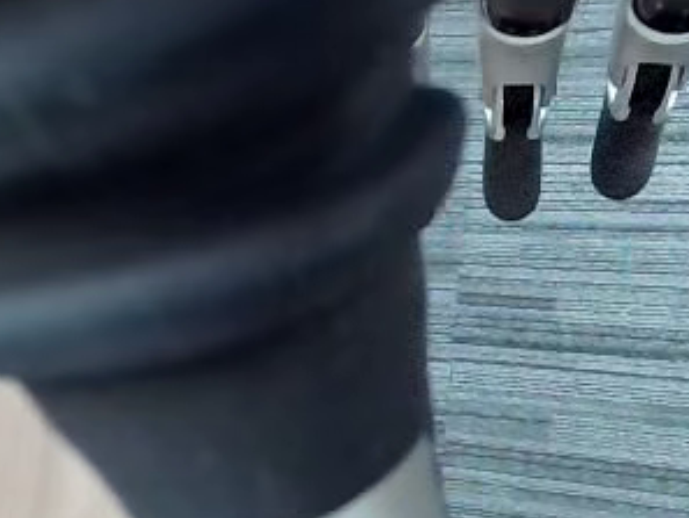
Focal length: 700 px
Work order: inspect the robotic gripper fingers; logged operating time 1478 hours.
**From this vantage point, how far off is the spot at pixel (x=632, y=391)?**
548 mm

**I'm wondering how far the spot at pixel (x=372, y=312) is from the spot at pixel (x=202, y=507).**
26 mm

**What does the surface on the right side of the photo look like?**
It is a blue-grey surface with a pattern of thin streaks, resembling carpet.

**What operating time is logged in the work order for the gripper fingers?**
The logged operating time is 1478 hours.

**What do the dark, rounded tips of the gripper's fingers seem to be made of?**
They seem to be made of a matte black rubber or plastic.

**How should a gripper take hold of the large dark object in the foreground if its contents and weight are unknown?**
Gently, keeping it steady.

**Please tell me the depth of the grey carpet at (x=676, y=391) as seen from the camera.**
535 mm

